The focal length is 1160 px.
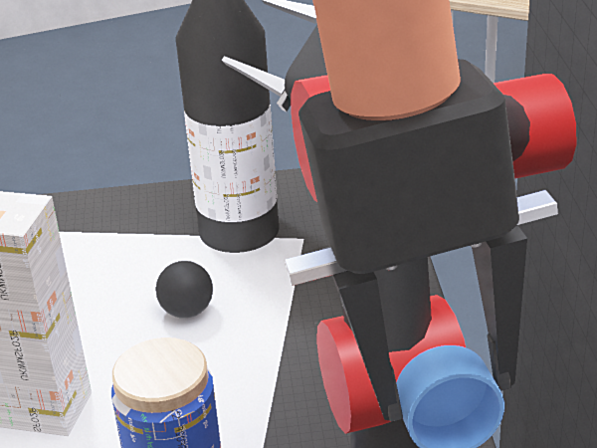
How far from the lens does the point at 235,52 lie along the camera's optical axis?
1.112 metres

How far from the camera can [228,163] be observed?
117.9 centimetres

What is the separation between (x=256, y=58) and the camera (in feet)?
3.711

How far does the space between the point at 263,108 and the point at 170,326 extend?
0.235m

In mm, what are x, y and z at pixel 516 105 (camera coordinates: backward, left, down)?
(-896, -169, -92)

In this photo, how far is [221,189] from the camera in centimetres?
119.8

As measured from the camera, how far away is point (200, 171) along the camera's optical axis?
3.934 ft

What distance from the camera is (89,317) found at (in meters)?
1.165

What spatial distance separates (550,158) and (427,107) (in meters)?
0.529

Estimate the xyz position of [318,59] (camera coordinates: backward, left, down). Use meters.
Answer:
(-1.014, -0.018, -0.143)

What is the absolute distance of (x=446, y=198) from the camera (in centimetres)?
43.1

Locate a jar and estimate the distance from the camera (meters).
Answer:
(166, 409), 0.854 meters

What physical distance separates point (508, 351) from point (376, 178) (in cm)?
11.6

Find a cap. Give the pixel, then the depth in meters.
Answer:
(450, 402), 0.516 meters

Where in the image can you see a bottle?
(227, 118)

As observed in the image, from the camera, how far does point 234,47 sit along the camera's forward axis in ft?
3.647

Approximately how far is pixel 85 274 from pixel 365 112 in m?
0.851
